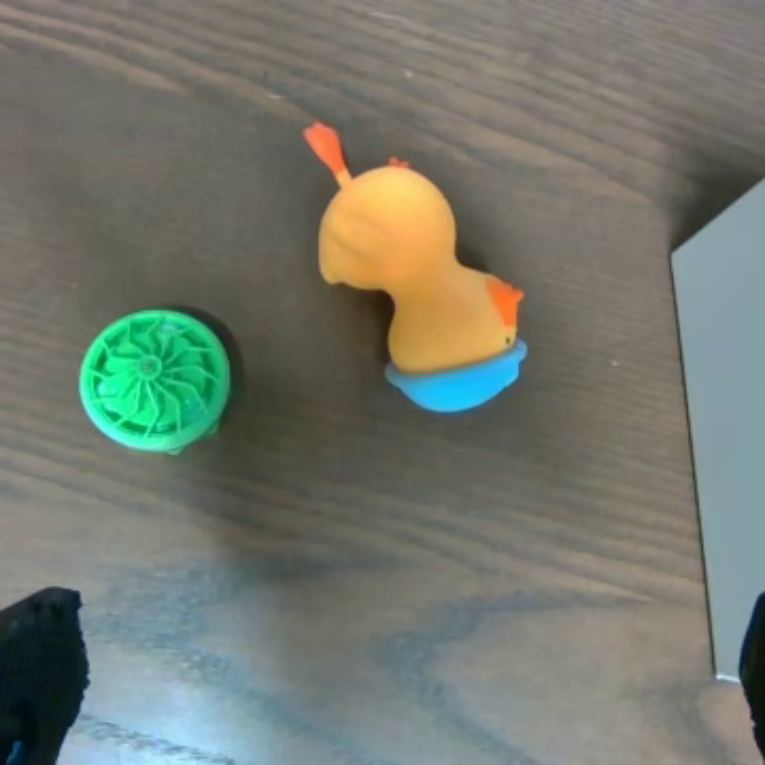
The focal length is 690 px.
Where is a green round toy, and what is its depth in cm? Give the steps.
Location: (156, 362)
Opposite edges: (79, 382), (228, 382)
Span in pixels = 228 − 79 = 149 px
True span ≈ 5.1 cm
Depth = focal length × true span / span in pixels = 690 × 5.1 / 149 = 23.6 cm
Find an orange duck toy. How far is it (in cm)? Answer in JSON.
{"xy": [387, 230], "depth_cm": 25.1}
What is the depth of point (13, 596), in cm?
24.4
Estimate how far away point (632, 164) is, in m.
0.333
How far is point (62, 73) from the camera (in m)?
0.296
